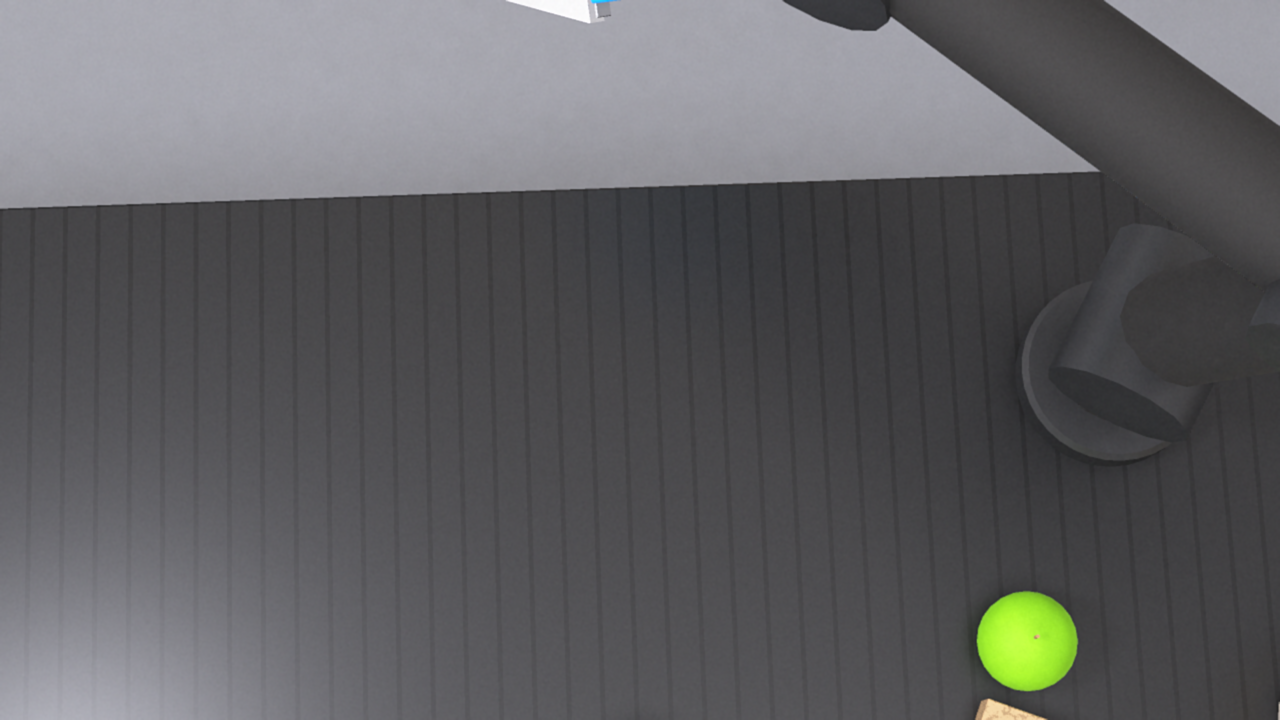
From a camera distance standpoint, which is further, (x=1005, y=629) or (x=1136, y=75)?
(x=1005, y=629)

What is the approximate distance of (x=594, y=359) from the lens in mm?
1639

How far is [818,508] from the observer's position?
1.620m

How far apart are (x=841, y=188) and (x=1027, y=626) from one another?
0.344m

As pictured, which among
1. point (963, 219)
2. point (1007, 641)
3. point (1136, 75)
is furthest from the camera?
point (963, 219)

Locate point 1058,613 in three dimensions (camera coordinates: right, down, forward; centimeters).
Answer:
(28.0, 17.0, 155.4)

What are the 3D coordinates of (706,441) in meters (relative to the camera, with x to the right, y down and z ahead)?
(0.047, 0.057, 1.628)

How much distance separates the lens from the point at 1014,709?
1.561 metres

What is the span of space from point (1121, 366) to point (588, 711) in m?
0.436

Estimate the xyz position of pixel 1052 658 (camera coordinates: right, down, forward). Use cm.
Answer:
(27.5, 19.9, 154.3)

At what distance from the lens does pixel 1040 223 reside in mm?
1662

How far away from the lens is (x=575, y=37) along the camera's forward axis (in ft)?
8.503

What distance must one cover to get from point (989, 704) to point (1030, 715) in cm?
2.8

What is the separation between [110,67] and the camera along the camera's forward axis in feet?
8.464

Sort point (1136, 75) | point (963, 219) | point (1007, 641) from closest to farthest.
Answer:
point (1136, 75) → point (1007, 641) → point (963, 219)

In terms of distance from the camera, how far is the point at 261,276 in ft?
5.410

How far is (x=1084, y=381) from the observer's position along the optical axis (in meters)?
1.473

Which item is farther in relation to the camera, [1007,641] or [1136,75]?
[1007,641]

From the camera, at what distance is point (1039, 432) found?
5.325ft

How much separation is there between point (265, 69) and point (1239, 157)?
1564mm

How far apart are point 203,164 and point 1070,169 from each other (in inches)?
37.73

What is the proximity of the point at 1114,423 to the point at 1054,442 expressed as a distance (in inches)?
3.50
